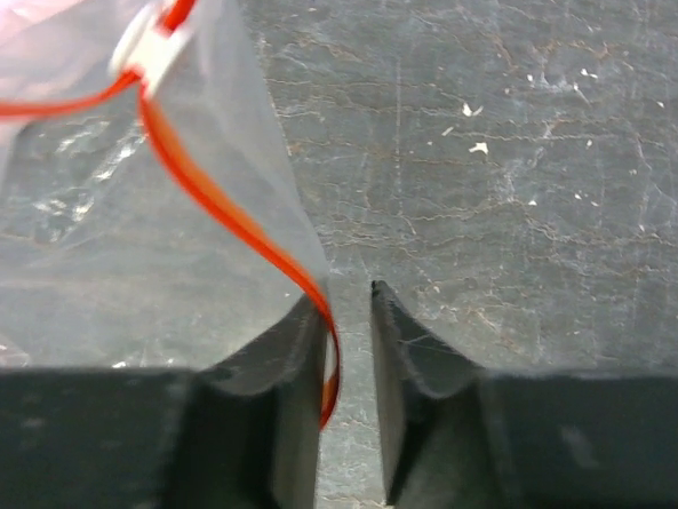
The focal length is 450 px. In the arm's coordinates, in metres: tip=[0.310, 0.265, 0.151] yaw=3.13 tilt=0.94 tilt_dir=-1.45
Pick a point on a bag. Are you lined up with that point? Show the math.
Bag: at (127, 174)
Where the gripper would land if lowered vertically: (386, 270)
Error right in the image ≈ -0.182 m
Error up in the image ≈ 0.066 m
Image right, in the arm's axes = (cos(yaw), sin(yaw)) = (cos(3.13), sin(3.13)) = (-1.000, 0.012)
Image up, in the arm's axes = (-sin(yaw), cos(yaw)) = (-0.012, -1.000)
Move = error right * image right + error up * image up = -0.182 * (-1.000, 0.012) + 0.066 * (-0.012, -1.000) = (0.181, -0.068) m
New position = tip + move = (0.310, 0.265) + (0.181, -0.068) = (0.491, 0.197) m
Distance to move = sqrt(0.181^2 + (-0.068)^2) = 0.193 m
Lined up (within 0.02 m)? 0.193 >= 0.02, so no
